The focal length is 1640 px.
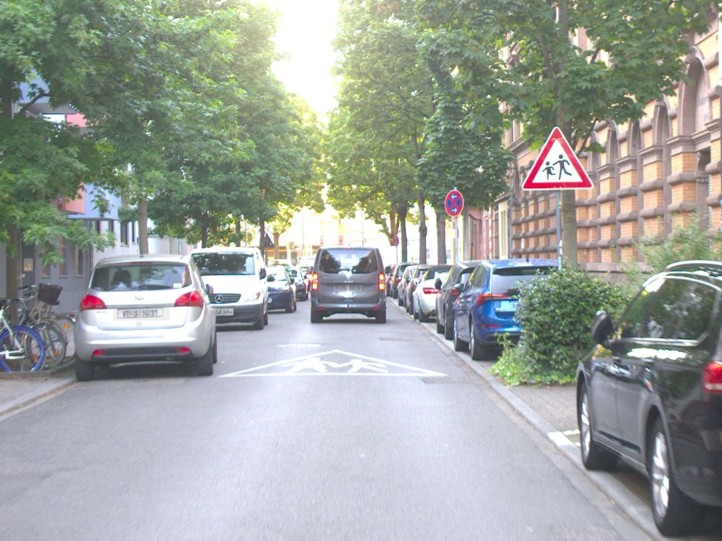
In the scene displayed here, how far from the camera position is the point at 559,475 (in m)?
11.7

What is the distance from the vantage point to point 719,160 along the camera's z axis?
31430 millimetres

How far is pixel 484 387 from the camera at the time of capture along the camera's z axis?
19791 mm

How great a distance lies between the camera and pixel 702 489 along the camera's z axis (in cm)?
787

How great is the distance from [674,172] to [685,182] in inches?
81.1

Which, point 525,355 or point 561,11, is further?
point 525,355

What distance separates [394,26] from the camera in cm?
5121

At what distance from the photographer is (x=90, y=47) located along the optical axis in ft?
73.8

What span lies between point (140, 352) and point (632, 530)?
12.1 meters

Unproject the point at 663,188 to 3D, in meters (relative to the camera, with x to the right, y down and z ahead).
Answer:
(6.48, -1.75, 34.99)

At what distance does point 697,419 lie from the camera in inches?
306

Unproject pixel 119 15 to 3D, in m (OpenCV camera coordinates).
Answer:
(-3.03, -3.17, 20.56)

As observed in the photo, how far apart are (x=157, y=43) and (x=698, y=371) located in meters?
15.7

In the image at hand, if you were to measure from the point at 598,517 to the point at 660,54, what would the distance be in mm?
10096

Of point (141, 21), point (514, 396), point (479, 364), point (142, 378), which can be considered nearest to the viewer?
point (514, 396)

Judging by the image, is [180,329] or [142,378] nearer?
[180,329]

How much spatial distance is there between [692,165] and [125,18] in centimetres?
1511

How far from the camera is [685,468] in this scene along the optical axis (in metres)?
7.90

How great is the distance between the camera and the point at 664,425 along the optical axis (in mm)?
9055

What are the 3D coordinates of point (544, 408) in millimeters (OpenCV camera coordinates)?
(1869, 1399, 16661)

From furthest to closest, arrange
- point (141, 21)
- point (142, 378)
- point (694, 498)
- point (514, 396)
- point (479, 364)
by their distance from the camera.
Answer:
point (479, 364) > point (142, 378) > point (141, 21) > point (514, 396) > point (694, 498)

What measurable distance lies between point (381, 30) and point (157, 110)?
27678mm

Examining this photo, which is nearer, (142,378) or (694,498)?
(694,498)
